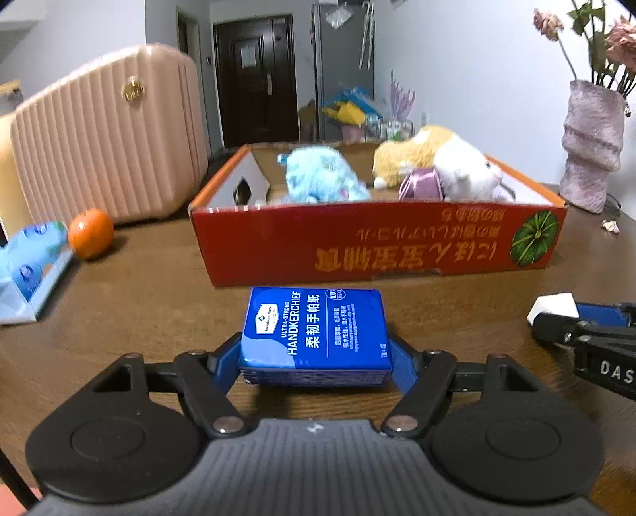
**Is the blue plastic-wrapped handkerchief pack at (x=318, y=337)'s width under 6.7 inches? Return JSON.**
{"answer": true}

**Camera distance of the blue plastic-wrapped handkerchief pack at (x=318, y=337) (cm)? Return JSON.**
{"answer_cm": 13.4}

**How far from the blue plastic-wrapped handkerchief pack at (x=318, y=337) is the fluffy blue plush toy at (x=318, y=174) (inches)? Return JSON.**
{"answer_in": 5.1}

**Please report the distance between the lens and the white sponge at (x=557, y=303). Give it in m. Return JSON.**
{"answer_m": 0.154}

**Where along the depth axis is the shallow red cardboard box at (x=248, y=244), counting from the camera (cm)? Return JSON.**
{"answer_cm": 21.1}

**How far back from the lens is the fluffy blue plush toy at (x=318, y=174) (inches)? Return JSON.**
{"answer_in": 8.5}

